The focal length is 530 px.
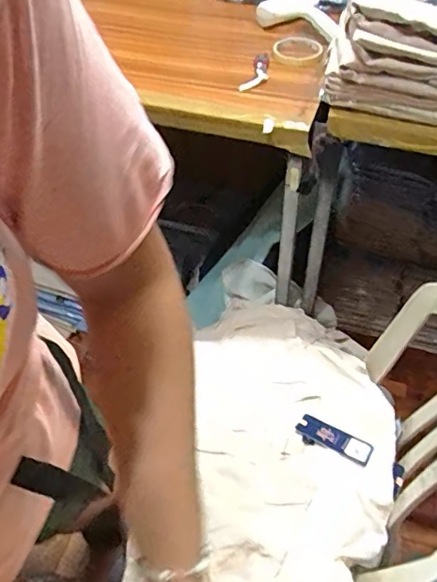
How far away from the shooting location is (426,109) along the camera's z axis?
0.691 meters

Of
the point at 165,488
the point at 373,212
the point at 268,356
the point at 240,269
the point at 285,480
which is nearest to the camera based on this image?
the point at 165,488

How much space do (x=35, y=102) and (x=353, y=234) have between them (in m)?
1.226

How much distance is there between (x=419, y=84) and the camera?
2.192 ft

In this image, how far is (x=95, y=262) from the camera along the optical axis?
0.995 feet

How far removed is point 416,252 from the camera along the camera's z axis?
1.292 m

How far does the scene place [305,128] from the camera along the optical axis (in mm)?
740

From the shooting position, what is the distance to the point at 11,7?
0.621ft

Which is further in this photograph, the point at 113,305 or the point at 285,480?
the point at 285,480

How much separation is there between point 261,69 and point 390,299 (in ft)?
2.748

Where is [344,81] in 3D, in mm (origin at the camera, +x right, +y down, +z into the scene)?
(171, -284, 699)

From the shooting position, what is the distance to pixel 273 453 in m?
0.835

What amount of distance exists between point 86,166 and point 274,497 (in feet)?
2.138

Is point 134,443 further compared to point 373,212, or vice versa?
point 373,212

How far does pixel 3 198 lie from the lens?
0.236m

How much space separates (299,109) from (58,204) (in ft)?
1.976

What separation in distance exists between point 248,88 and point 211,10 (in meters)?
0.394

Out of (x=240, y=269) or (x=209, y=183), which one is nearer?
(x=240, y=269)

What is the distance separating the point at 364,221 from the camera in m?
1.311

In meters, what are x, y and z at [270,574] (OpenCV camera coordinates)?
(0.068, 0.367, 0.687)

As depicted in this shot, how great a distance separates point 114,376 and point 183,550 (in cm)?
12.1

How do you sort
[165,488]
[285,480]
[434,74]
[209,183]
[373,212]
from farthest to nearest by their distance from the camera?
1. [209,183]
2. [373,212]
3. [285,480]
4. [434,74]
5. [165,488]

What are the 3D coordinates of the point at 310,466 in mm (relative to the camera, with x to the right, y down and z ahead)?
(144, 272, 816)
